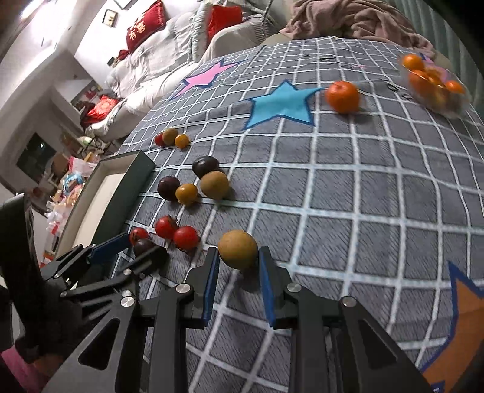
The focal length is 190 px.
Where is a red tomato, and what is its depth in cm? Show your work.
Position in the image: (185, 236)
Endpoints: (180, 227), (191, 249)
Apparent span = √((191 - 180)² + (249 - 227)²) = 25 px
Real span ≈ 2.0 cm
Depth = focal length × real span / apparent span = 190 × 2.0 / 25 = 15.2 cm
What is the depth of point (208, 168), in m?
0.17
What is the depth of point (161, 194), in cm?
18.9
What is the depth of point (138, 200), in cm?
23.2
